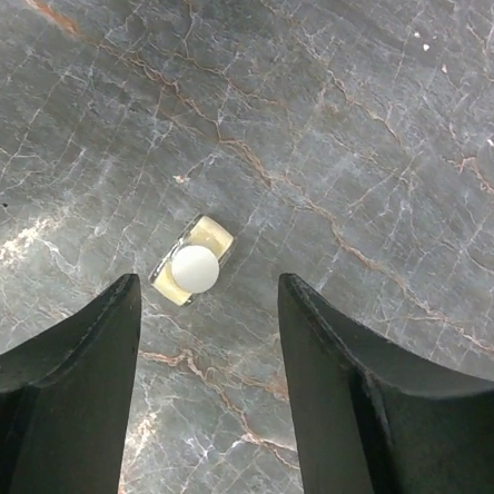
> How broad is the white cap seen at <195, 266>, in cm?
1.5 centimeters
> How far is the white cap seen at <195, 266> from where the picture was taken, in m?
0.155 meters
